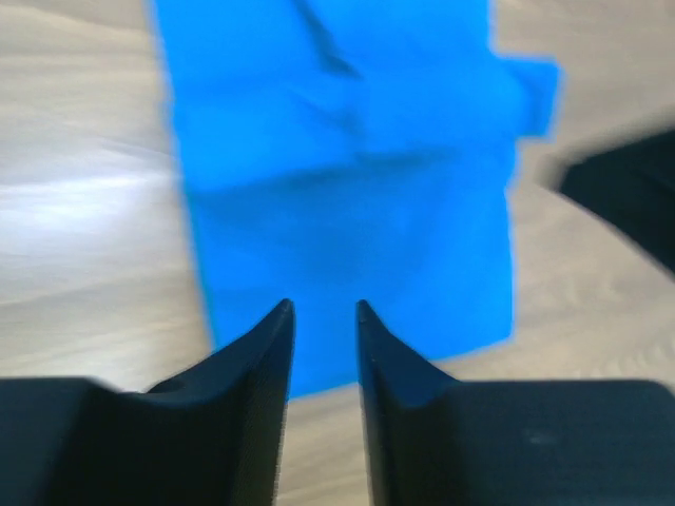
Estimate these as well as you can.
- So how far is the point at (180, 18) from the point at (555, 390)?
1. 9.6 cm
2. 23.4 cm
3. 15.0 cm
4. 36.5 cm
- 2
- Which one's further back, the point at (555, 390) or the point at (113, 59)?
1. the point at (555, 390)
2. the point at (113, 59)
- 2
- Is the point at (180, 18) at less than 40 cm from the camera?
1. No
2. Yes
- 2
- Compared with the point at (347, 362), is the point at (618, 363) closer to the camera?
1. Yes
2. No
- 2
- So how far is the point at (113, 59) from the point at (397, 88)?
1. 14.6 cm
2. 3.8 cm
3. 7.5 cm
- 1
- How far back from the lens is the point at (297, 466)?
1. 17.0 cm
2. 38.1 cm
3. 11.4 cm
4. 25.5 cm
- 4
